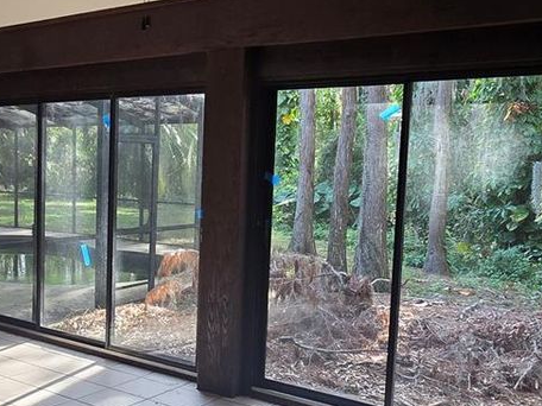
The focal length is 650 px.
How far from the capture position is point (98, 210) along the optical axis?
17.3 feet

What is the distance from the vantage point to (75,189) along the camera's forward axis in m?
5.39

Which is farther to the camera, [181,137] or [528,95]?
[181,137]

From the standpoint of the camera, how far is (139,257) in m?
5.10

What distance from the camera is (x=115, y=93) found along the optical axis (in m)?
5.02

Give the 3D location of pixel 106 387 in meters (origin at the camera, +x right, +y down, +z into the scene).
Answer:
(-1.15, 1.30, 4.36)

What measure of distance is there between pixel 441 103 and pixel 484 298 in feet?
3.72

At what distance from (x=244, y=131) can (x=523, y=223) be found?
1.71 metres

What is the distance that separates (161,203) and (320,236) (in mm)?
1347

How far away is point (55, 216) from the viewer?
217 inches

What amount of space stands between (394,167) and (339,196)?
1.25 feet

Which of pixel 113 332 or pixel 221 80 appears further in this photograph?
pixel 113 332

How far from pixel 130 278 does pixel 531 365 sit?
289 centimetres

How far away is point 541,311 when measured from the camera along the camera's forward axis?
3757 mm

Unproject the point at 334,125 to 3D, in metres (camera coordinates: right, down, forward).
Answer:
(0.38, -0.49, 4.30)

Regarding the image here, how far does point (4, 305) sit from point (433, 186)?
406cm

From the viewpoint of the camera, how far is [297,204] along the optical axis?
4.40m

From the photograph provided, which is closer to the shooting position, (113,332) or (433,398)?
(433,398)

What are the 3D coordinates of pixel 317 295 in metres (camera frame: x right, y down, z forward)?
(0.29, 0.61, 4.37)

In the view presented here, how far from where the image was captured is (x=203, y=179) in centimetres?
446

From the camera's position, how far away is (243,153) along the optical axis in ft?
14.2
